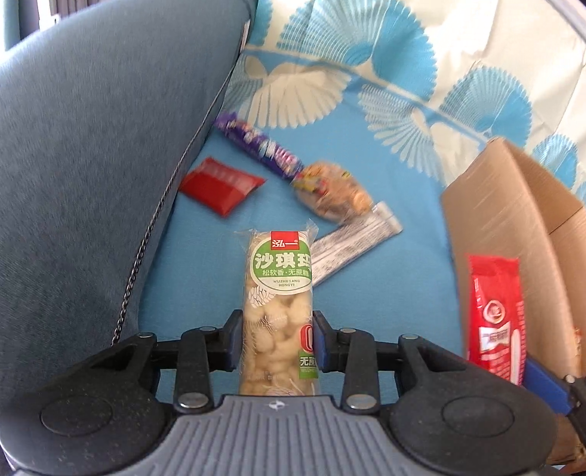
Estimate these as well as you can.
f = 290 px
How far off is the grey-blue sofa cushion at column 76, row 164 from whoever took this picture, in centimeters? Looks like 10.3 centimeters.
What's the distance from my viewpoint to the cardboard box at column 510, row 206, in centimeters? Around 22.8 centimeters.
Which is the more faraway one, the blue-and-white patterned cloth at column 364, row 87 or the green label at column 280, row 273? The blue-and-white patterned cloth is further away.
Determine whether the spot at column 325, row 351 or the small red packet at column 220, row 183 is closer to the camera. the spot at column 325, row 351
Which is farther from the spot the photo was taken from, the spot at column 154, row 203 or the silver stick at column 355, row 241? The more distant is the silver stick at column 355, row 241.
